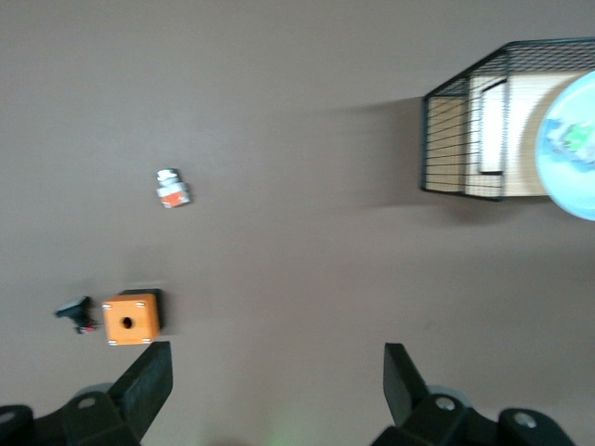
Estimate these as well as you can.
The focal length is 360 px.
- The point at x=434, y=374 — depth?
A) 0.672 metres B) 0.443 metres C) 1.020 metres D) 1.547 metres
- A)
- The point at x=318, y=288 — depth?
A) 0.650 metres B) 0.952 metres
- A)
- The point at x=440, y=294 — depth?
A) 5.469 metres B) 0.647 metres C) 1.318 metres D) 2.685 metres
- B)
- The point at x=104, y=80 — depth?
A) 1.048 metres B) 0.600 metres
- B)
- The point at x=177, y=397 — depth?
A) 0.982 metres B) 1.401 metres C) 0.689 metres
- C)
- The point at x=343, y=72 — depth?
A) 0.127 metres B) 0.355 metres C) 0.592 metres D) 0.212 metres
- C)
